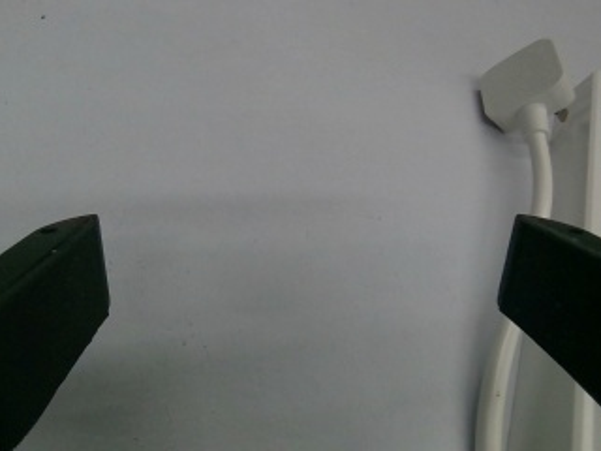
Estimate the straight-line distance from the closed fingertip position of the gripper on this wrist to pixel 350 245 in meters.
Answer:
0.045

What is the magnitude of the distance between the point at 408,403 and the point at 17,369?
0.364ft

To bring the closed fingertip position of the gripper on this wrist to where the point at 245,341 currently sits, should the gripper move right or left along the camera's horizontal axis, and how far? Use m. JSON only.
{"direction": "left", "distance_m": 0.020}

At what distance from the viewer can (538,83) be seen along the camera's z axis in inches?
7.76

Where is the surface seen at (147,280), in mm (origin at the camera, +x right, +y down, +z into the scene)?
(-48, 17, 125)

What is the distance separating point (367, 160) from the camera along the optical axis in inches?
7.02

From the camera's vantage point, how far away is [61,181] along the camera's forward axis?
0.131m

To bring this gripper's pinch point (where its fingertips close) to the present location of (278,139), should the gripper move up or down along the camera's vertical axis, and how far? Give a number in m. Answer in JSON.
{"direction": "up", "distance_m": 0.038}

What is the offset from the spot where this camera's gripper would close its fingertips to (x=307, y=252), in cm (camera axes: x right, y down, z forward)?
(-0.1, 0.8, 3.5)

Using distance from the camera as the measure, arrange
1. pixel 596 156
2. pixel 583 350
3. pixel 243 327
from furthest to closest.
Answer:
pixel 596 156
pixel 243 327
pixel 583 350

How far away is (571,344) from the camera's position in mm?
78

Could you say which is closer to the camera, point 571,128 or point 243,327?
point 243,327

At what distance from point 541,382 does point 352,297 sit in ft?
0.216

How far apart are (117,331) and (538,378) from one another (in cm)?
13.5

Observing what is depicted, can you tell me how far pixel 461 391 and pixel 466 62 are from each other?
0.611ft

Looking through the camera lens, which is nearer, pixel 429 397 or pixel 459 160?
pixel 429 397

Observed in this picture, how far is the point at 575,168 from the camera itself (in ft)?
0.623

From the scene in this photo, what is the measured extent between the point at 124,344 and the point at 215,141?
0.083m

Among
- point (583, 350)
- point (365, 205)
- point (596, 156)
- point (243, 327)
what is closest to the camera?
point (583, 350)

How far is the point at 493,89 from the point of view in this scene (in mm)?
216

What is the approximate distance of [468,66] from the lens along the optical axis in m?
0.240

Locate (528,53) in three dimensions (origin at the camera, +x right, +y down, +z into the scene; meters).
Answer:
(0.113, -0.085, 0.208)

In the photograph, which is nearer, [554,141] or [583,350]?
[583,350]

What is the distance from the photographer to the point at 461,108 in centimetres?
21.7

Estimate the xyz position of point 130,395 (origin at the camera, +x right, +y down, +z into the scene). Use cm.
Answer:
(-4.7, 4.6, 10.8)

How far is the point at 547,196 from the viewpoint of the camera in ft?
0.555

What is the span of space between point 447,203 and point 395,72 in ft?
0.264
